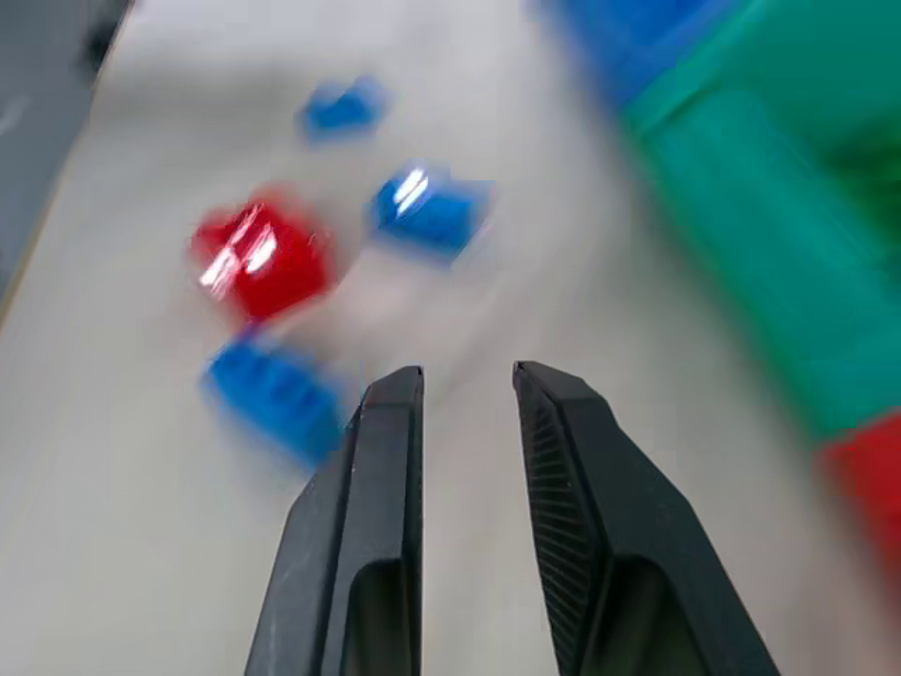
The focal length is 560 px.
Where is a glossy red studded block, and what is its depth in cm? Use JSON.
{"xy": [261, 252], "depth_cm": 16.3}
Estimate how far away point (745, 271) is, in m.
0.136
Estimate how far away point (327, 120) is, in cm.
23.6
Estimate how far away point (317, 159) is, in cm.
23.0
